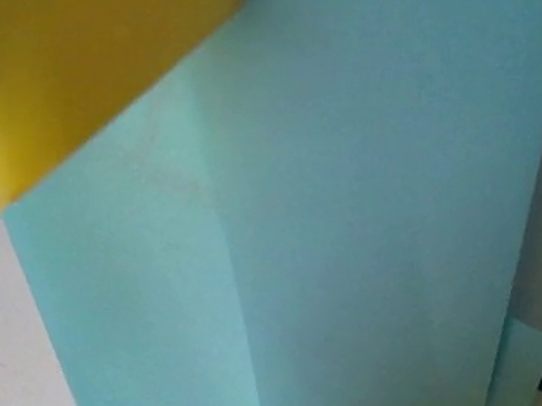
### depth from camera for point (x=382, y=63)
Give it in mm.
73 mm

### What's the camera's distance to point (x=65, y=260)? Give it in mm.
117 mm

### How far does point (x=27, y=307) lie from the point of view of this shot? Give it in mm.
130 mm

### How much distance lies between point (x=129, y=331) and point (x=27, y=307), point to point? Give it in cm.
3.3 cm

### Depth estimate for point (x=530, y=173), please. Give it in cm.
6.8 cm

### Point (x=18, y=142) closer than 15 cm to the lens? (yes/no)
Yes

